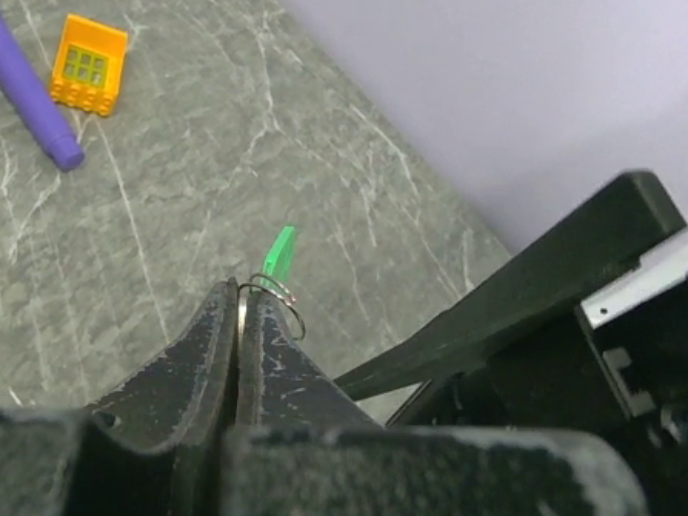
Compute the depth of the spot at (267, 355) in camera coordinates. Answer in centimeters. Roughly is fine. 10
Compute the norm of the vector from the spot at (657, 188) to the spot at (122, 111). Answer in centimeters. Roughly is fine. 58
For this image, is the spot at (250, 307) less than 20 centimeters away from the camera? Yes.
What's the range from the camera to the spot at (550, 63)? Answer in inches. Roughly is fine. 31
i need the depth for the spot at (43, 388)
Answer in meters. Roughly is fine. 0.48
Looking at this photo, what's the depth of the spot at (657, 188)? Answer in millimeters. 193
